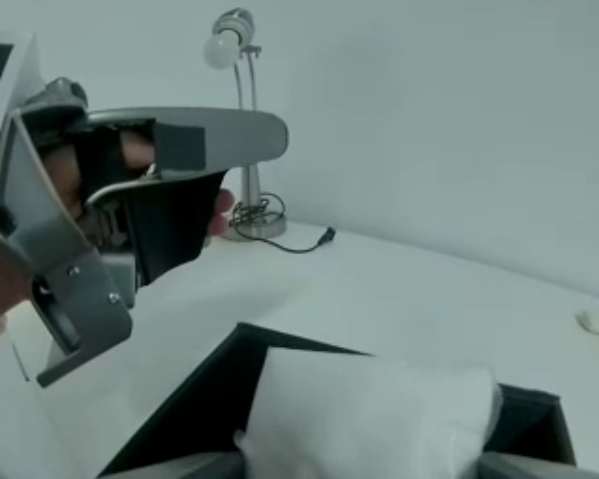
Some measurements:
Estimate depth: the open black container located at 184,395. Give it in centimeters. ~13.2 cm
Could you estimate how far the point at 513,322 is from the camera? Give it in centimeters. ~31.1 cm
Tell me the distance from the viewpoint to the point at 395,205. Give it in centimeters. ~59.9 cm
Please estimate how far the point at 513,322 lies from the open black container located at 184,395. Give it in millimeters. ~402 mm
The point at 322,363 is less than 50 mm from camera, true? no
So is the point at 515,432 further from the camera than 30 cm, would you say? no
